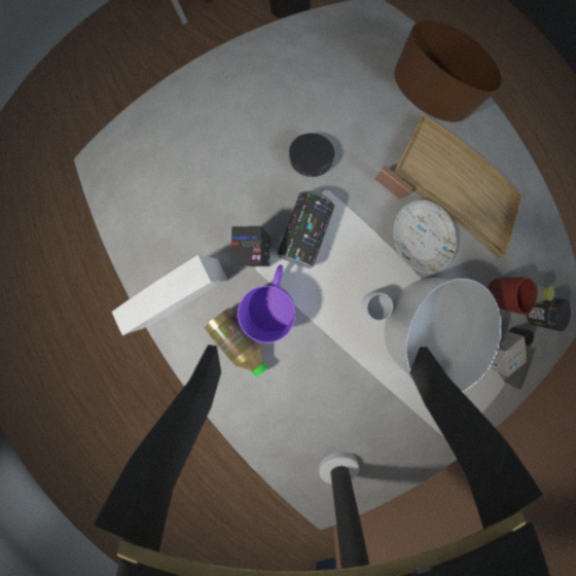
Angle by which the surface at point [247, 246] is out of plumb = 90 degrees
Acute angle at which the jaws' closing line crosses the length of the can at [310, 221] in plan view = 72 degrees
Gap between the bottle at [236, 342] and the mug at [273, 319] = 1.0cm
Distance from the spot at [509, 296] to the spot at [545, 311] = 15.8cm
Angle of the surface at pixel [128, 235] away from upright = 90 degrees
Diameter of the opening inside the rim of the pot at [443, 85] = 22.1cm
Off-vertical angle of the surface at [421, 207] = 57 degrees
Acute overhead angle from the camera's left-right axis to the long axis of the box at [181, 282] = 28 degrees
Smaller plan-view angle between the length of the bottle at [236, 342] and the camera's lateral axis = 51 degrees
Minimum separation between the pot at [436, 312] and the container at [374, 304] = 1.1cm
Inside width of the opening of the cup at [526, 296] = 6.7cm
